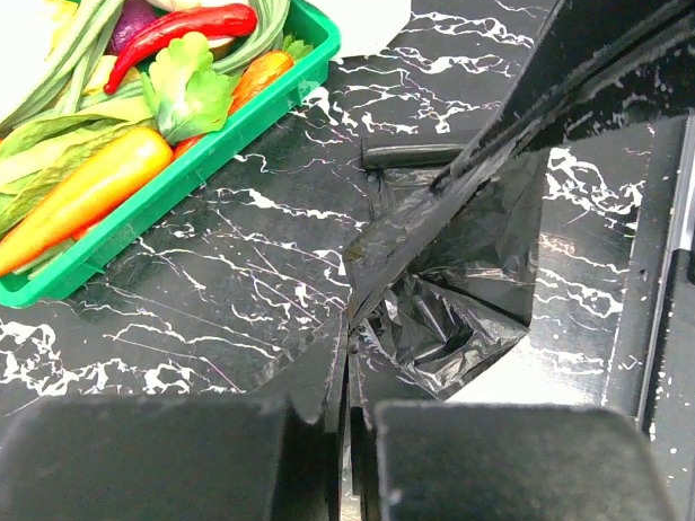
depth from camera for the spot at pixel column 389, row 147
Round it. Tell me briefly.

Its depth is about 42 cm.

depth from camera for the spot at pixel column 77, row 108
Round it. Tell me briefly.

Its depth is about 40 cm.

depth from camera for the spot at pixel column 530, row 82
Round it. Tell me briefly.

Its depth is about 13 cm.

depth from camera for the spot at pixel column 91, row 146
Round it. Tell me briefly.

Its depth is about 37 cm.

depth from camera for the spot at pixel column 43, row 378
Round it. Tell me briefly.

Its depth is about 39 cm.

